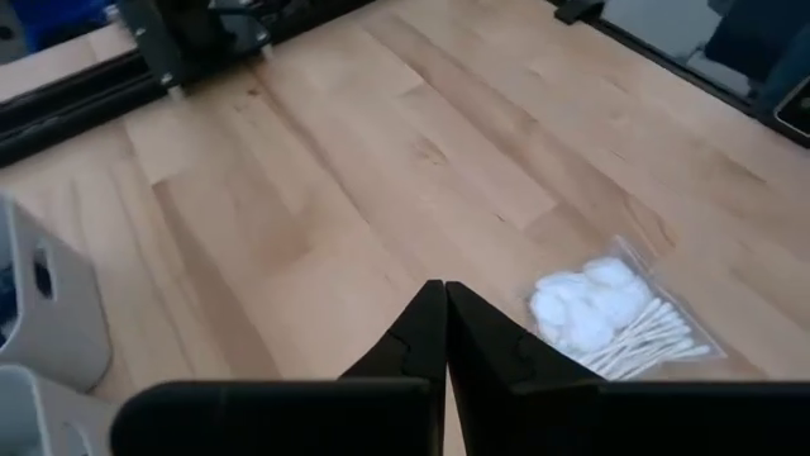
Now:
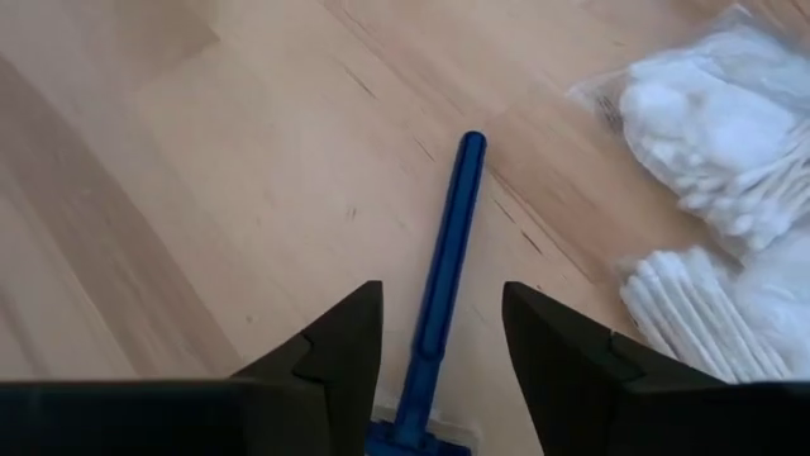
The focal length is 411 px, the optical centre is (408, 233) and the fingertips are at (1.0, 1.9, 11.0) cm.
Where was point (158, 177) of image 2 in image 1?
[277, 329]
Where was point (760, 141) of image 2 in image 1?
[596, 337]
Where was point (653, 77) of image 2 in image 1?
[547, 291]
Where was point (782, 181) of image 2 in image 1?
[612, 358]
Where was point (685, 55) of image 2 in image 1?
[569, 276]
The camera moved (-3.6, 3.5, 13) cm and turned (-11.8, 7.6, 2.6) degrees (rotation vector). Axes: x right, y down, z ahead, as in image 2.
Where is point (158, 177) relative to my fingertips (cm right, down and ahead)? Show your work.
Match in image 1: (277, 329)
Lens distortion: small
Without the rotation = (277, 329) rotated by (11.8, -7.6, -2.6) degrees = (221, 252)
Shift in y = 252 - 177 = 75 px
Pixels from centre = 252 - 233 = 19 px
Depth = (focal length * move down - pixels from centre * move ahead) / shift = (411 * 3.5 - 19 * 13) / 75 = (1438.5 - 247) / 75 = 1191.5 / 75 = 15.9 cm
Right of the camera = (x - centre x) * depth / focal length = (158 - 408) * 15.9 / 411 = -9.7 cm
Down from the camera = (y - centre y) * depth / focal length = (177 - 233) * 15.9 / 411 = -2.2 cm
Offset = (right, down, depth) - fingertips = (-9.7, -2.2, 15.9) - (1.0, 1.9, 11.0) = (-10.7, -4.1, 4.9) cm
If I closed now, would that point be between the fingertips? no
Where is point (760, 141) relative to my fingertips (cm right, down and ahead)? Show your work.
Match in image 1: (596, 337)
Lens distortion: small
Without the rotation = (596, 337) rotated by (11.8, -7.6, -2.6) degrees = (532, 241)
Shift in x = 532 - 760 = -228 px
Pixels from centre = 532 - 408 = 124 px
Depth = (focal length * move right - pixels from centre * move ahead) / shift = (411 * (-3.6) - 124 * 13) / (-228) = (-1479.6 - 1612) / (-228) = -3091.6 / (-228) = 13.6 cm
Right of the camera ≈ 11.8 cm
Down from the camera ≈ -3.1 cm
Offset = (right, down, depth) - fingertips = (11.8, -3.1, 13.6) - (1.0, 1.9, 11.0) = (10.8, -5.0, 2.6) cm
If I closed now, would that point be between the fingertips? no
